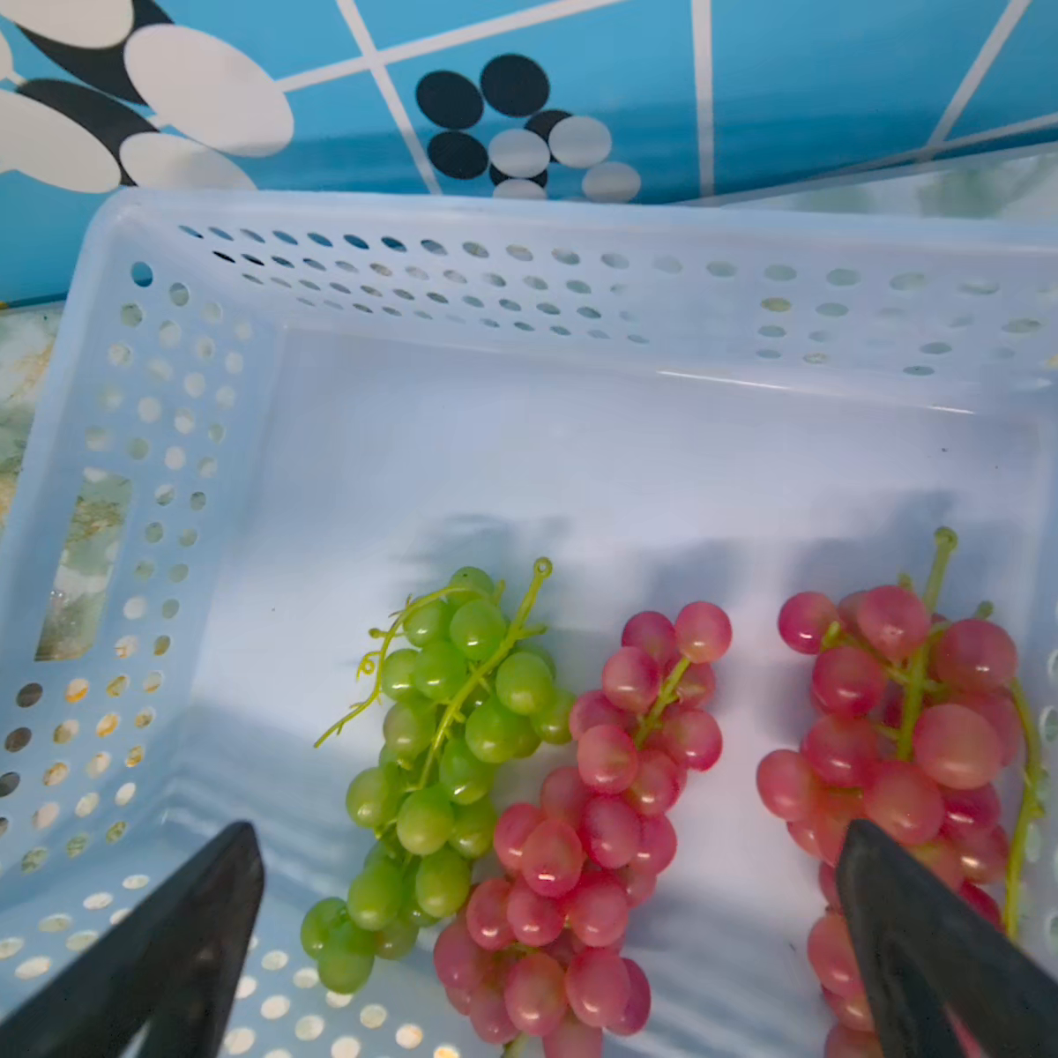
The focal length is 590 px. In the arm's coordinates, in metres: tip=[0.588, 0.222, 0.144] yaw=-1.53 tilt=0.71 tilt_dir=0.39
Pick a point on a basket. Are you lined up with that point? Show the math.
Basket: at (362, 391)
Spot straight below the gripper: (612, 762)
Error right in the picture ≈ -0.114 m
Error up in the picture ≈ 0.132 m
Picture right, in the arm's axes = (cos(yaw), sin(yaw)) = (cos(-1.53), sin(-1.53)) = (0.041, -0.999)
Picture up, in the arm's axes = (-sin(yaw), cos(yaw)) = (0.999, 0.041)
Move = error right × picture right + error up × picture up = -0.114 × (0.041, -0.999) + 0.132 × (0.999, 0.041) = (0.127, 0.119) m
New position = tip + move = (0.588, 0.222) + (0.127, 0.119) = (0.715, 0.341) m
Length of the move = √(0.127² + 0.119²) = 0.174 m
Lined up (within 0.02 m)? 0.174 ≥ 0.02, so no
